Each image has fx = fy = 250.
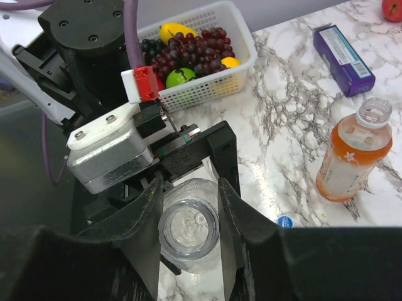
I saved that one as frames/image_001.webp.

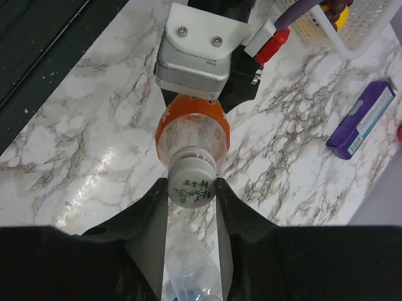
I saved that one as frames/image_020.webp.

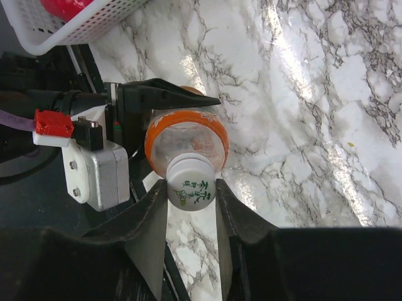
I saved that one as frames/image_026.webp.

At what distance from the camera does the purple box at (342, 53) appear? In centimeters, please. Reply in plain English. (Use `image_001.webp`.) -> Its depth is about 52.0 centimeters.
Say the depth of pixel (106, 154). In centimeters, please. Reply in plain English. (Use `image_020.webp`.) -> Around 38.3 centimeters.
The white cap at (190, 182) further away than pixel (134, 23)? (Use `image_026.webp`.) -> no
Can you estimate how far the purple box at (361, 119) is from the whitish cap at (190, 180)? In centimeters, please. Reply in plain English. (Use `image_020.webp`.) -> 52.9 centimeters or so.
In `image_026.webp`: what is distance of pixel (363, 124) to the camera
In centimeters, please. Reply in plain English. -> I'd estimate 31.5 centimeters.
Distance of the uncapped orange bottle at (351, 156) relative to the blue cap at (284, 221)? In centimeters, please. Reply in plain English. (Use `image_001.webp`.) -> Estimated: 16.9 centimeters.
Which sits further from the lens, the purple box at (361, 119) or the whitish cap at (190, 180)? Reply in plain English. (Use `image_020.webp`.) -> It's the purple box.
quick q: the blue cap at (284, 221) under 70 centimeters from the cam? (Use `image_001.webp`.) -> yes
